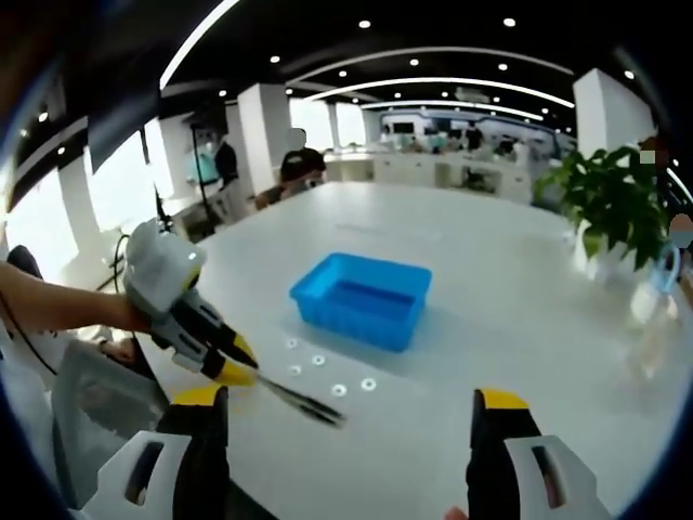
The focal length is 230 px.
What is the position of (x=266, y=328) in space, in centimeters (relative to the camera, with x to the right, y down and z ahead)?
(-12.4, 7.9, 32.1)

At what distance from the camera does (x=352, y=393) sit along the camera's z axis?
8.92 inches

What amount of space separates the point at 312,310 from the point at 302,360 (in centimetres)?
6.9

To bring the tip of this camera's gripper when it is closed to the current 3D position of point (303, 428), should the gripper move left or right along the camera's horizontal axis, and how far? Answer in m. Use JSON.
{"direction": "left", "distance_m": 0.051}

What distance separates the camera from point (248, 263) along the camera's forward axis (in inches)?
19.74

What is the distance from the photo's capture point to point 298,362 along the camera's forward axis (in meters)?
0.268

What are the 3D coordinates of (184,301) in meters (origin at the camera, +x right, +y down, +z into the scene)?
(-0.179, 0.028, 0.200)

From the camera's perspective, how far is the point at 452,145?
4125 mm

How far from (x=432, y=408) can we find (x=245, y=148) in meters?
4.848

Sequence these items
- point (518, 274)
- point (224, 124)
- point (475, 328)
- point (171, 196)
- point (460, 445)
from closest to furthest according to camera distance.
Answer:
1. point (460, 445)
2. point (475, 328)
3. point (518, 274)
4. point (224, 124)
5. point (171, 196)

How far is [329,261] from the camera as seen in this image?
1.233 feet

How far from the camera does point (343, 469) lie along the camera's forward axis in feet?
0.506

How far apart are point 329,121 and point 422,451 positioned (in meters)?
6.135

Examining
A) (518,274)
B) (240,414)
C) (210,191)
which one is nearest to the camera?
(240,414)

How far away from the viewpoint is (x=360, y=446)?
6.84 inches

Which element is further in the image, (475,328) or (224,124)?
(224,124)

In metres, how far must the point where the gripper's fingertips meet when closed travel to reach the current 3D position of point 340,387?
0.126

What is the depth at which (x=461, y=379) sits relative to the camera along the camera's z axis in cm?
22.0

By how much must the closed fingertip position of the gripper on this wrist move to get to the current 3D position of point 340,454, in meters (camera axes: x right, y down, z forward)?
(-0.013, 0.106, 0.042)

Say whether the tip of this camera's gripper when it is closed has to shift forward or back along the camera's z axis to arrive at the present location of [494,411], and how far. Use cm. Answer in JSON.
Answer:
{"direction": "back", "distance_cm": 5.5}

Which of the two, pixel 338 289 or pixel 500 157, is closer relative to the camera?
pixel 338 289

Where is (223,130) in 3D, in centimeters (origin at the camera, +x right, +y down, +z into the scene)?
(-102.1, -117.9, 136.4)

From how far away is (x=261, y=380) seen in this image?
245 mm

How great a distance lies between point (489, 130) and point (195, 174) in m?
5.703

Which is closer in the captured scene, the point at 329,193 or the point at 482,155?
the point at 329,193

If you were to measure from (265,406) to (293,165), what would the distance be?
2.451 meters

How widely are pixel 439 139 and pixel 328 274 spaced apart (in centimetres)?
533.1
